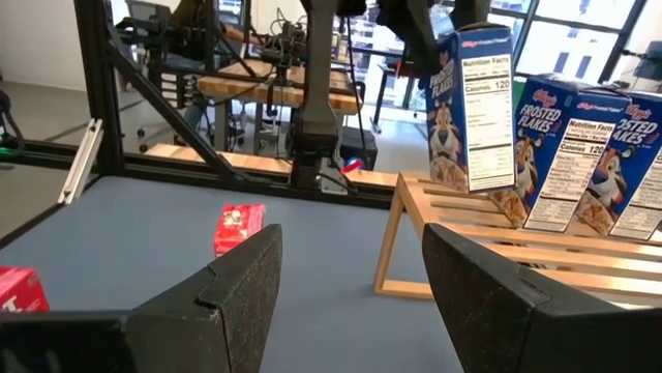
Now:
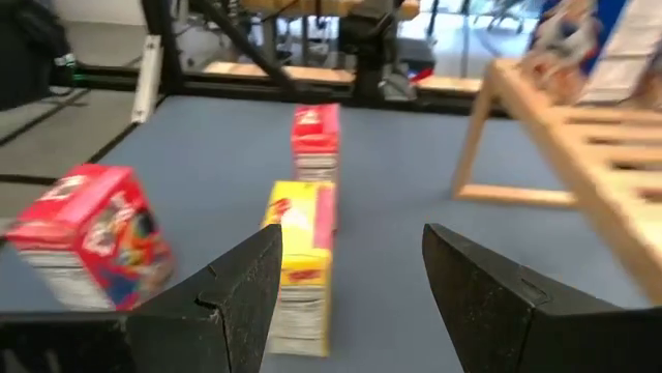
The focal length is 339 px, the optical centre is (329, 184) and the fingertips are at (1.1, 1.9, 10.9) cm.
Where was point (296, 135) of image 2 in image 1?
[218, 236]
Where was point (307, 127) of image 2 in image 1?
[231, 229]
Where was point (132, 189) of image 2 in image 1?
[31, 290]
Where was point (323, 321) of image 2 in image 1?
out of view
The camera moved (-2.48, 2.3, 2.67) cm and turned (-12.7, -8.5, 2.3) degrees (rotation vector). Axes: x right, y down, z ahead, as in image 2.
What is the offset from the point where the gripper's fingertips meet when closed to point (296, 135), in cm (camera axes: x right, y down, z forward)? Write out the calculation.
In image 1: (218, 236)
Lens distortion: small
Without the rotation = (218, 236) rotated by (12.7, 8.5, -2.3) degrees = (273, 163)
Disparity in y = 163 - 135 = 28 px
Pixels from centre = 163 - 184 = -21 px
Depth = (focal length * move down - pixels from centre * move ahead) / disparity = (339 * 2.3 - (-21) * 2.67) / 28 = (779.7 - (-56.07)) / 28 = 835.77 / 28 = 29.8 cm
Right of the camera = (x - centre x) * depth / focal length = (296 - 329) * 29.8 / 339 = -2.9 cm
Down from the camera = (y - centre y) * depth / focal length = (135 - 184) * 29.8 / 339 = -4.3 cm
From the fingertips = (right, down, depth) - fingertips = (-2.9, -4.3, 29.8) - (1.1, 1.9, 10.9) = (-4.0, -6.2, 18.9) cm
Would closing now pinch that exact spot? no
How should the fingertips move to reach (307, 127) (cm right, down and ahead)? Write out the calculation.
In image 1: (231, 229)
Lens distortion: small
Without the rotation = (231, 229) rotated by (12.7, 8.5, -2.3) degrees = (285, 156)
Disparity in y = 156 - 127 = 29 px
Pixels from centre = 156 - 184 = -28 px
Depth = (focal length * move down - pixels from centre * move ahead) / disparity = (339 * 2.3 - (-28) * 2.67) / 29 = (779.7 - (-74.76)) / 29 = 854.46 / 29 = 29.5 cm
Right of the camera = (x - centre x) * depth / focal length = (307 - 329) * 29.5 / 339 = -1.9 cm
Down from the camera = (y - centre y) * depth / focal length = (127 - 184) * 29.5 / 339 = -5.0 cm
From the fingertips = (right, down, depth) - fingertips = (-1.9, -5.0, 29.5) - (1.1, 1.9, 10.9) = (-3.0, -6.9, 18.6) cm
Would closing now pinch that exact spot? no
